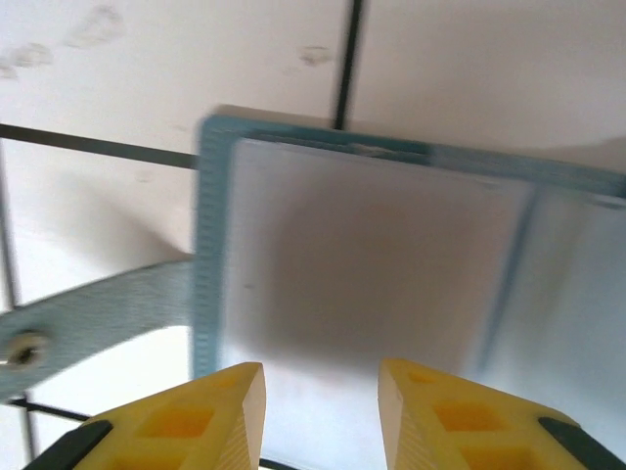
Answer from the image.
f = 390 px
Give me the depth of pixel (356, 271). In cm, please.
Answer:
Pixel (356, 271) sits about 9.9 centimetres away.
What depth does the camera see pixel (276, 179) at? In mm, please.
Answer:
The camera is 96 millimetres from pixel (276, 179).
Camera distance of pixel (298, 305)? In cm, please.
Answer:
Close to 10.5 centimetres.
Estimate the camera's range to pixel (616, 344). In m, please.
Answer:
Looks like 0.092 metres.
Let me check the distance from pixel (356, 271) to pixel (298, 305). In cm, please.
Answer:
~1.9 centimetres
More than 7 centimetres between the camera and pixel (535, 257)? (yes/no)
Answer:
yes
